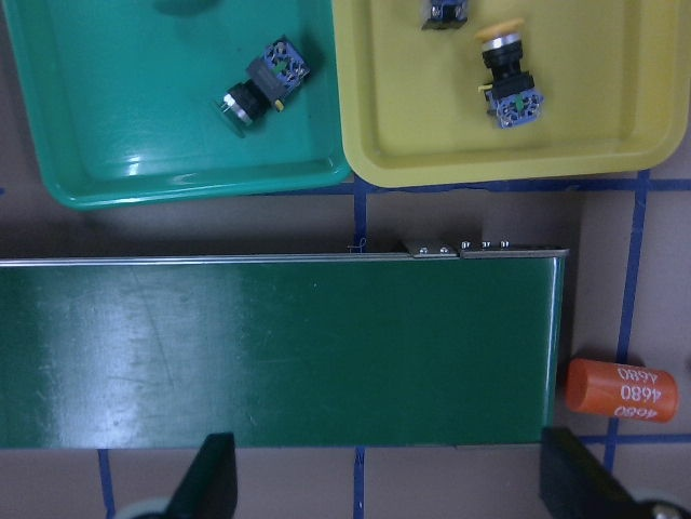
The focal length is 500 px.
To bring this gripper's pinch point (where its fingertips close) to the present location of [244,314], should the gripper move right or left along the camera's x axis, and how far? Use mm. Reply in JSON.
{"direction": "left", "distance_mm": 88}

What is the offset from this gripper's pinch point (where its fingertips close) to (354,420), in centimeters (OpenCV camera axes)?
(-0.6, 6.6, 22.8)

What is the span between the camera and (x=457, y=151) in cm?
40.7

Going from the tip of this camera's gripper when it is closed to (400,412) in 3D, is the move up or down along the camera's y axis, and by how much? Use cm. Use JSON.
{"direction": "down", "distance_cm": 6.0}

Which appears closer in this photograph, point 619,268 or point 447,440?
point 447,440

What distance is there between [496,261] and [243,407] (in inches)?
8.64

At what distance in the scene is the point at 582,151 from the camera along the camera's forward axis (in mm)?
390

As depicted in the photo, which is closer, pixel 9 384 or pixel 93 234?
pixel 9 384

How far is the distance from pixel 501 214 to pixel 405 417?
0.184 m

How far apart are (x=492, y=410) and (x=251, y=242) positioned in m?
0.237

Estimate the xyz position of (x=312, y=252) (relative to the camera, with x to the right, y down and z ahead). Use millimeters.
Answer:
(-30, -6, 430)

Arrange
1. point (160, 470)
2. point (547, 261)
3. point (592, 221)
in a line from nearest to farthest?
point (547, 261), point (592, 221), point (160, 470)

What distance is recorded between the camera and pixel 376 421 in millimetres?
388

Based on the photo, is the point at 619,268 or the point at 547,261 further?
the point at 619,268

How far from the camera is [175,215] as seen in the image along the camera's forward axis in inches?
16.67

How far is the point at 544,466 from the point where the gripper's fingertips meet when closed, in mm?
48

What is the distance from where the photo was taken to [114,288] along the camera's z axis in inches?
14.43

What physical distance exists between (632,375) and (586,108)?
223 mm

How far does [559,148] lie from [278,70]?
22.7cm

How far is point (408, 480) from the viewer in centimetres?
48.1

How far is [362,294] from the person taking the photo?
1.200ft

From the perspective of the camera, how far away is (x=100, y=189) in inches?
15.90

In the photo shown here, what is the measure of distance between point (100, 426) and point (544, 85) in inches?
17.30

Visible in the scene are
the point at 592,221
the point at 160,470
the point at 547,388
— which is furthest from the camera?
the point at 160,470

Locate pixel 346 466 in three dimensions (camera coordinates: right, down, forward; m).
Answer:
(-0.002, 0.197, 0.478)

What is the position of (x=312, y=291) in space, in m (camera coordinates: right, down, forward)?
(-0.026, 0.023, 0.365)

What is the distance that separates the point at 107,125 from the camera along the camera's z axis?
0.404m
